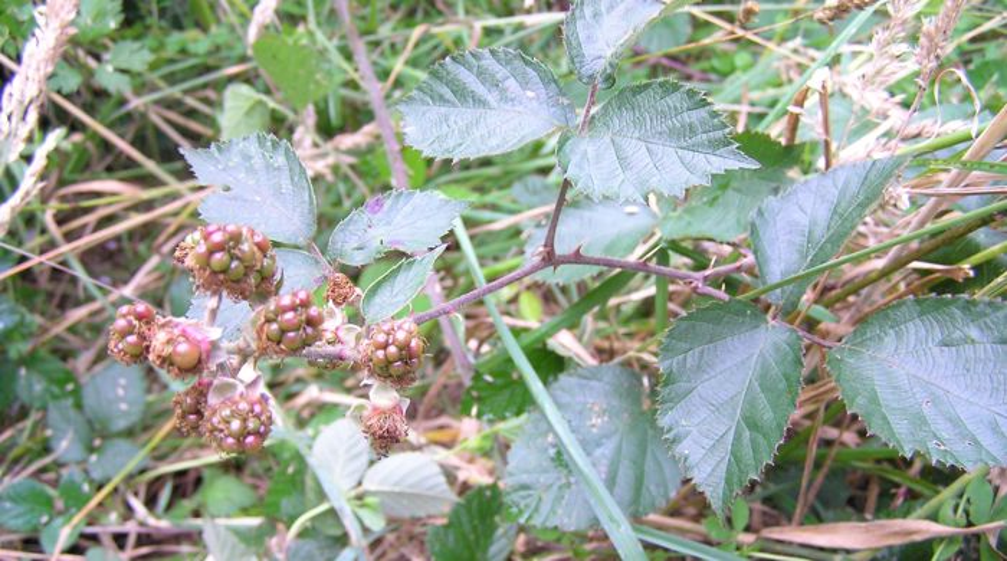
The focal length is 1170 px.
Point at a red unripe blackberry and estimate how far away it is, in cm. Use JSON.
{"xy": [229, 261], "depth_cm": 17.8}
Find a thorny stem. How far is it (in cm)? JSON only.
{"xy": [586, 259], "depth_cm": 23.0}
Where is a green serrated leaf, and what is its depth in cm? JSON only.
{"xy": [727, 394], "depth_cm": 21.9}
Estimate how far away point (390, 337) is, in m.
0.188
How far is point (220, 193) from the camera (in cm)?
22.2
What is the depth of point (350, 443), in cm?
28.4
